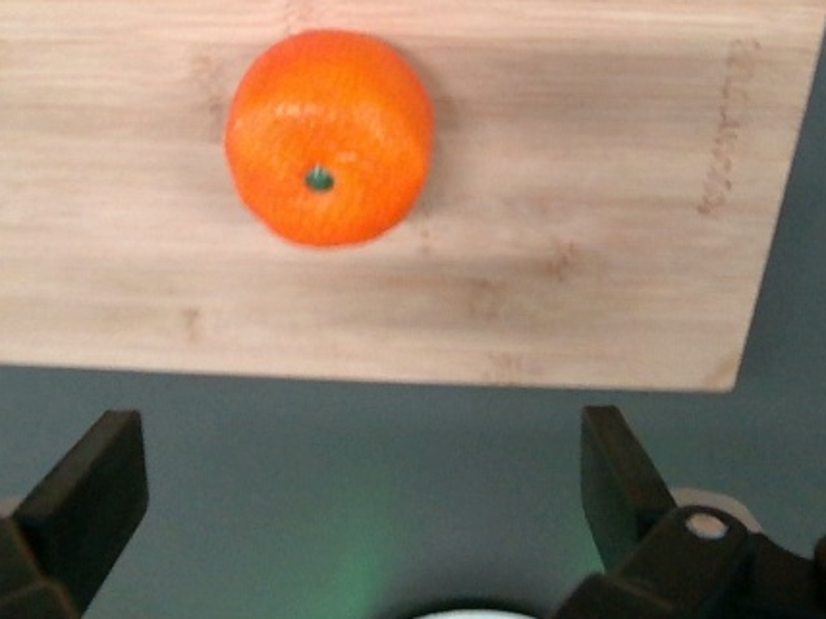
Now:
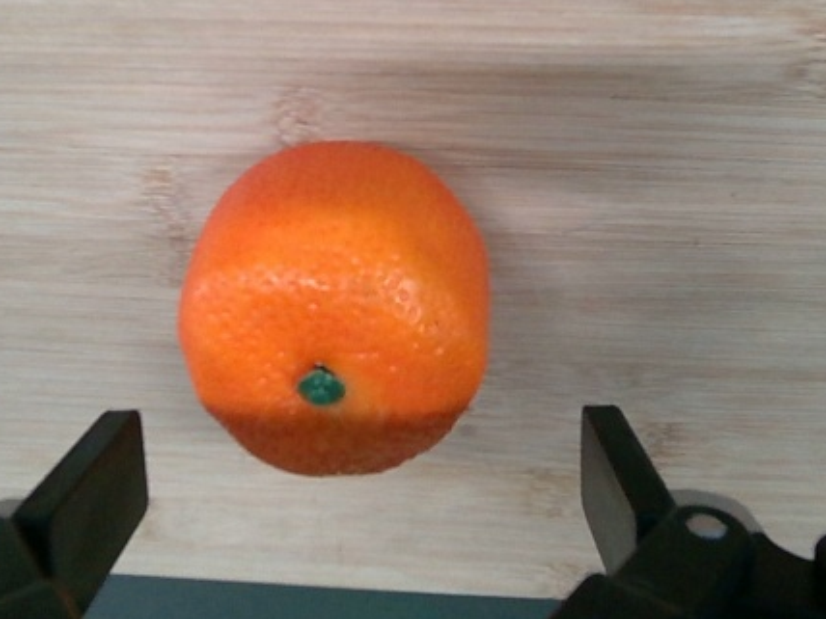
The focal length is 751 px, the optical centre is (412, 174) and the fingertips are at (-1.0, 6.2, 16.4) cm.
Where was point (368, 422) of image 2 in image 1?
[350, 202]
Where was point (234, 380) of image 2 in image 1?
[262, 177]
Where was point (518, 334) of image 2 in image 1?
[459, 174]
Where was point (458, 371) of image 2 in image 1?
[408, 167]
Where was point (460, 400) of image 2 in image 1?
[410, 191]
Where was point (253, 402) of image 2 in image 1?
[275, 190]
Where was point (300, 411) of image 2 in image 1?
[305, 194]
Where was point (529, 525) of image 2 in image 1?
[474, 326]
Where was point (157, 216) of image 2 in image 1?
[201, 90]
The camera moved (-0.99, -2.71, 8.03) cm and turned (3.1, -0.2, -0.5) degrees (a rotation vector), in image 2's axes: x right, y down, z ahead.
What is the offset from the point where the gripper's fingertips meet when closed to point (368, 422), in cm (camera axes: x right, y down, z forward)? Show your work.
In image 1: (350, 202)
Lens distortion: small
With the camera's turn undone = (350, 202) rotated by (-3.1, 0.2, 0.5) degrees = (352, 242)
Shift in y = 242 - 422 = -180 px
Pixels from centre = 242 - 174 = 68 px
Depth = (focal length * move down - pixels from centre * move ahead) / shift = (751 * (-2.71) - 68 * 8.03) / (-180) = (-2035.21 - 546.04) / (-180) = -2581.25 / (-180) = 14.3 cm
Right of the camera = (x - centre x) * depth / focal length = (368 - 412) * 14.3 / 751 = -0.8 cm
Down from the camera = (y - centre y) * depth / focal length = (422 - 174) * 14.3 / 751 = 4.7 cm
Offset = (right, down, depth) - fingertips = (-0.8, 4.7, 14.3) - (-1.0, 6.2, 16.4) = (0.2, -1.5, -2.1) cm
Between the fingers? maybe
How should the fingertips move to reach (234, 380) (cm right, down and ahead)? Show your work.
In image 1: (262, 177)
Lens distortion: small
With the camera's turn undone = (262, 177) rotated by (-3.1, 0.2, 0.5) degrees = (264, 216)
Shift in y = 216 - 380 = -164 px
Pixels from centre = 216 - 174 = 42 px
Depth = (focal length * move down - pixels from centre * move ahead) / shift = (751 * (-2.71) - 42 * 8.03) / (-164) = (-2035.21 - 337.26) / (-164) = -2372.47 / (-164) = 14.5 cm
Right of the camera = (x - centre x) * depth / focal length = (234 - 412) * 14.5 / 751 = -3.4 cm
Down from the camera = (y - centre y) * depth / focal length = (380 - 174) * 14.5 / 751 = 4.0 cm
Offset = (right, down, depth) - fingertips = (-3.4, 4.0, 14.5) - (-1.0, 6.2, 16.4) = (-2.4, -2.2, -1.9) cm
Between the fingers? no
